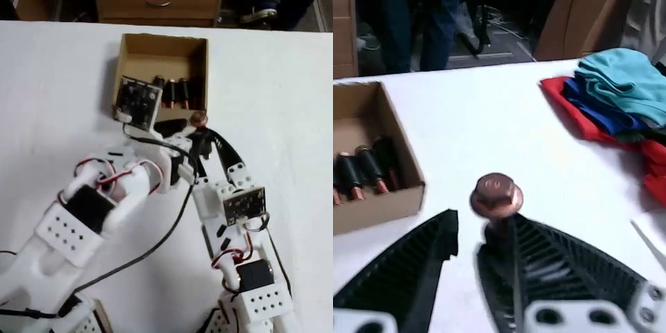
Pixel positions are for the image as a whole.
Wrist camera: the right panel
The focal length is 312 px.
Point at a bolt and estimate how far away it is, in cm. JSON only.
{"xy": [496, 194], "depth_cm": 13.0}
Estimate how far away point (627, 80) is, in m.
0.50
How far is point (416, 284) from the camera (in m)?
0.09
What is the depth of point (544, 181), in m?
0.40
